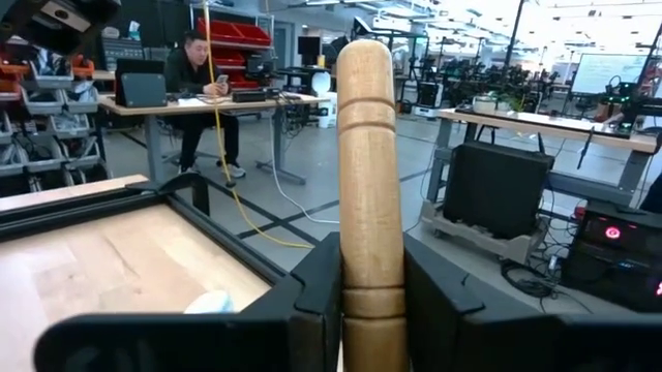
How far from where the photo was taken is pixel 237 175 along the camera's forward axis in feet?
10.406

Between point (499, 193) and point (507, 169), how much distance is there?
15.5 cm

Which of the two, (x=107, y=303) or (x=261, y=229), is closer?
(x=107, y=303)

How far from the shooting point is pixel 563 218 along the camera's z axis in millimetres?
2059

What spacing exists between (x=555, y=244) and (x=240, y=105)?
7.511 feet

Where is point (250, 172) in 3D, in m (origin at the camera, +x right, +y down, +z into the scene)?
(-0.825, -0.157, 3.356)

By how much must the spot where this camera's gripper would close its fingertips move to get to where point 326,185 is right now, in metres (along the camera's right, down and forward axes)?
(-0.073, -0.039, 3.031)

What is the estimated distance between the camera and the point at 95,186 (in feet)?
2.172

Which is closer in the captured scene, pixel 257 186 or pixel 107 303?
pixel 107 303

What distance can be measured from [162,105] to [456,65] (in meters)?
4.513

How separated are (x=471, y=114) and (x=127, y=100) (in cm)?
218.0

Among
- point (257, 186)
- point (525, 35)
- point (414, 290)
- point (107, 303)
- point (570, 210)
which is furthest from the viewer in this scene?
point (525, 35)

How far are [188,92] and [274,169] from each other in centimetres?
104.4

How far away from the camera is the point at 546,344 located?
0.125 ft

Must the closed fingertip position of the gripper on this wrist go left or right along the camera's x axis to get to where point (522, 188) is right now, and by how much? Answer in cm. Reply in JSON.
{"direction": "right", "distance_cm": 109.2}

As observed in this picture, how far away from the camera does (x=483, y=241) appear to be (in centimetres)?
210.1

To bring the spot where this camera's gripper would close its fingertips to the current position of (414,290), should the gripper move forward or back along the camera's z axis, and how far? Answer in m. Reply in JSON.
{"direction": "back", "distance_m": 0.028}

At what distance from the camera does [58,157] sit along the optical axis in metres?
1.822

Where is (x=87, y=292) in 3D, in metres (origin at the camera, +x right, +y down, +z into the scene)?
(-0.292, 0.125, 0.392)

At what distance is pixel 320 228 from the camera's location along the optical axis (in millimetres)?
2359

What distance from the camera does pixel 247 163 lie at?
3615 millimetres

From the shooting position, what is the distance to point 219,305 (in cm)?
35.3

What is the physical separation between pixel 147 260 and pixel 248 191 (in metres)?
2.469

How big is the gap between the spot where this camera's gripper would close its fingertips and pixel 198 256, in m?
0.430

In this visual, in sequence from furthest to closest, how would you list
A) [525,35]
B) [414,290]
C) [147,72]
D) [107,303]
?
[525,35], [147,72], [107,303], [414,290]

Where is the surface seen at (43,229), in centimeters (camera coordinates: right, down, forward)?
(-44.1, 6.5, 50.3)
